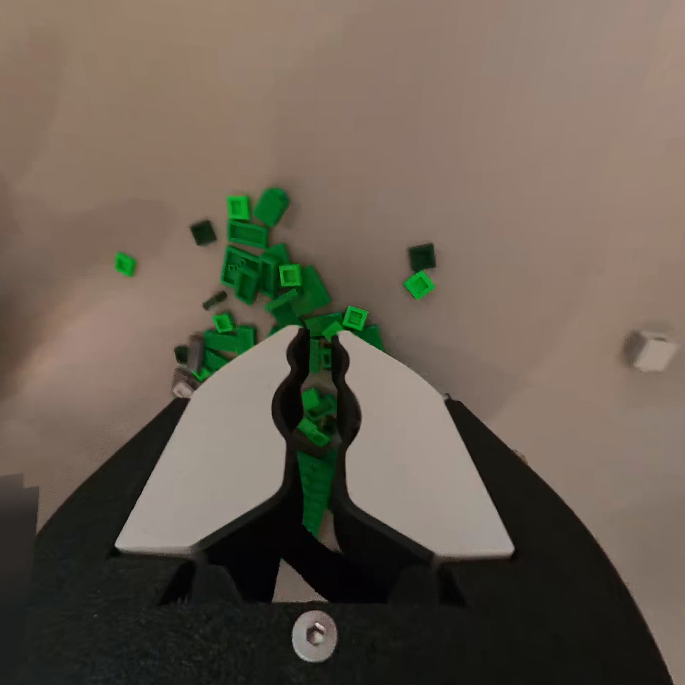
camera range to point x=231, y=456 = 7.7 cm.
point x=618, y=486 distance from lens = 16.4 cm.
point x=138, y=219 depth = 16.1 cm.
depth at point x=589, y=60 = 11.2 cm.
